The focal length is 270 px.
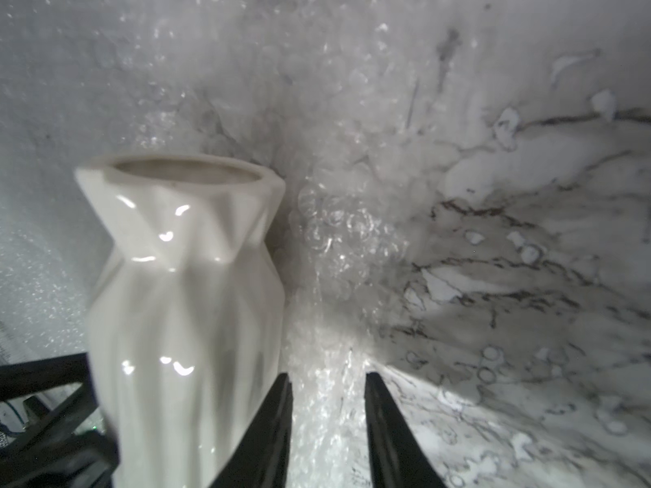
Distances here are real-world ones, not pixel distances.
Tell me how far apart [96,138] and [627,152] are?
22.7 cm

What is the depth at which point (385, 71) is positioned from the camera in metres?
0.083

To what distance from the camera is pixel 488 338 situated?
0.293ft

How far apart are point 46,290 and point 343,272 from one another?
0.292m

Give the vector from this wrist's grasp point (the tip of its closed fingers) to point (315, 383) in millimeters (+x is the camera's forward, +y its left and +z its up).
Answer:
(32, 7, -12)

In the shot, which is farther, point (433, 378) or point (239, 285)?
point (433, 378)

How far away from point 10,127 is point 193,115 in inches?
7.51

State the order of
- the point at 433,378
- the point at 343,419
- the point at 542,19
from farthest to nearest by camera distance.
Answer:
the point at 343,419
the point at 433,378
the point at 542,19

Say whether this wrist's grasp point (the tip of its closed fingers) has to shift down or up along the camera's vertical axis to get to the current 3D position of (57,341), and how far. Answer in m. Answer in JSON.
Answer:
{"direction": "down", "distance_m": 0.039}

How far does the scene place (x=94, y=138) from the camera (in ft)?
0.518

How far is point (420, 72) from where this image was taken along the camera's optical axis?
0.258 ft

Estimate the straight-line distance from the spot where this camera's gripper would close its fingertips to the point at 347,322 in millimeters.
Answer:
26

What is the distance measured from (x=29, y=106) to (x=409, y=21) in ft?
0.800

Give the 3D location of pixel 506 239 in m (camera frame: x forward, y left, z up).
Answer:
(0.080, -0.053, 0.001)

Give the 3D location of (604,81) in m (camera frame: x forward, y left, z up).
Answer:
(0.063, -0.066, 0.036)

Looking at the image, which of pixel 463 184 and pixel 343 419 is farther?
pixel 343 419

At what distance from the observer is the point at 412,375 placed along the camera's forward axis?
105 mm

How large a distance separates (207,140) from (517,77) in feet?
0.375

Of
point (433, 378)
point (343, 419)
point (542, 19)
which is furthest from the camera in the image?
point (343, 419)

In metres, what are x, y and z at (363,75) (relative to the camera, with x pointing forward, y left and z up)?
(0.086, -0.012, 0.050)

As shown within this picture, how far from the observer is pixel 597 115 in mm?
65

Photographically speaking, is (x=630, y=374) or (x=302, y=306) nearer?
(x=630, y=374)

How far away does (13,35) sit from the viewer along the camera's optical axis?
0.553 feet

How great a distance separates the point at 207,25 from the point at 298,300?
4.31 inches

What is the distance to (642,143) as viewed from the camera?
0.063 metres

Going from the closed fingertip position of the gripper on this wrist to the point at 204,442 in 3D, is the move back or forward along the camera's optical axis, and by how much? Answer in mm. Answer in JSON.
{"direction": "back", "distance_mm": 18}

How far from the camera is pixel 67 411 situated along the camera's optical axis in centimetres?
10.9
